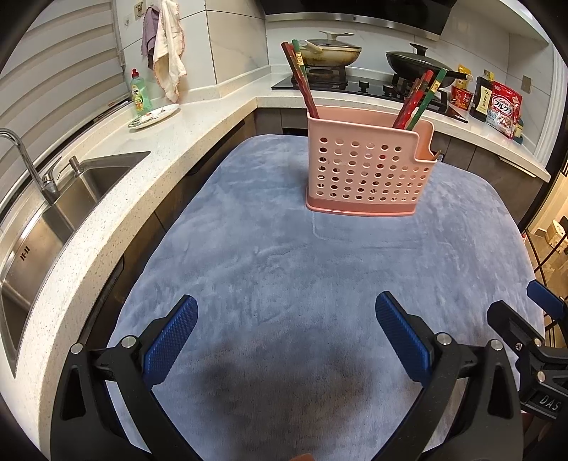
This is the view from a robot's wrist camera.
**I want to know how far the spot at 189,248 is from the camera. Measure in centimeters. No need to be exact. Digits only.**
29

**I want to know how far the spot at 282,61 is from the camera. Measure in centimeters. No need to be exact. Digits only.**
95

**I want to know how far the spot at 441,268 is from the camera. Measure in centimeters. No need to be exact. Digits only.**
25

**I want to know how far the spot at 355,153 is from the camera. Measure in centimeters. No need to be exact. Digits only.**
25

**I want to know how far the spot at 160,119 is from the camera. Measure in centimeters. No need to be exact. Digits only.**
55

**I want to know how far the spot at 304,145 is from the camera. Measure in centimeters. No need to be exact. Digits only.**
47

